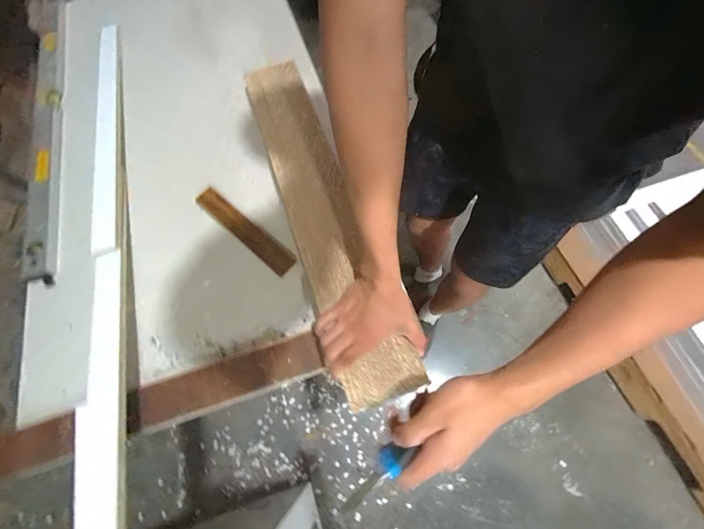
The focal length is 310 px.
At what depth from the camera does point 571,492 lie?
107.8 centimetres

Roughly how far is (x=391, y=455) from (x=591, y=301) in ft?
0.847

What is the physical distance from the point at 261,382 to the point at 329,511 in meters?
0.901

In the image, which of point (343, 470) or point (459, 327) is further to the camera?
point (459, 327)

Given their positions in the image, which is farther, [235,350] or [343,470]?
[343,470]

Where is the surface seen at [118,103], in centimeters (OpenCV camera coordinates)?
(-54.9, -37.9, 74.1)

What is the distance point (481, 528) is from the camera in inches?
41.65

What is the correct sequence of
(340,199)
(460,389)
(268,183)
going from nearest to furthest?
(460,389)
(340,199)
(268,183)

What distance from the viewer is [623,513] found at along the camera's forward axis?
3.474 feet

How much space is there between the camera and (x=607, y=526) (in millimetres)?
1053

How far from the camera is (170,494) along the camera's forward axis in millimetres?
1150

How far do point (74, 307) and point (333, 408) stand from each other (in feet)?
2.965

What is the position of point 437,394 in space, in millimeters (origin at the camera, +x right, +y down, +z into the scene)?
(89, 135, 327)

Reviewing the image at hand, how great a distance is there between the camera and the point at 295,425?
1.211m

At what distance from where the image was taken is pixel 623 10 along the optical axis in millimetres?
241

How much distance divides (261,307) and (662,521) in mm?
1482

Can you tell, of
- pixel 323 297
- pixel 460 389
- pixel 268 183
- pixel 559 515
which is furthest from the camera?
pixel 559 515

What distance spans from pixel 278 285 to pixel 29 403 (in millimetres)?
441

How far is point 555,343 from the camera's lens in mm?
312

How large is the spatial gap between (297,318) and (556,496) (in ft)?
3.856

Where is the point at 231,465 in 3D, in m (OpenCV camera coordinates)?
(-0.450, 0.753, 1.180)

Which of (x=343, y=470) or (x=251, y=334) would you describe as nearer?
(x=251, y=334)

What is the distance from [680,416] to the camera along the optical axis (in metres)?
1.016
